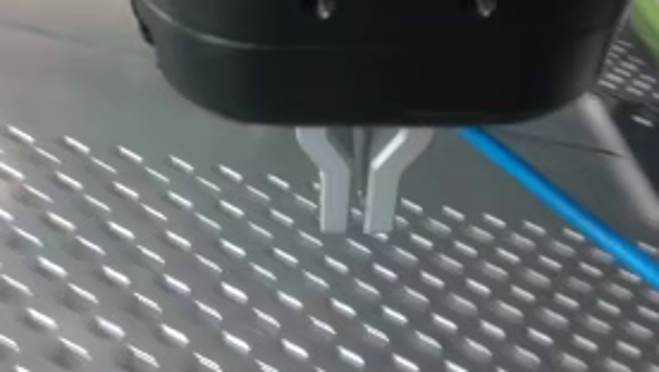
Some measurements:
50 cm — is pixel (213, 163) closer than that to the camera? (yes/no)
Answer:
Yes
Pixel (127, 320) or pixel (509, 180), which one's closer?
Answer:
pixel (127, 320)
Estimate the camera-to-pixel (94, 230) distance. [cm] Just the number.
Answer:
25.0
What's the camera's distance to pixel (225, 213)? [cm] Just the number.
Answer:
27.6
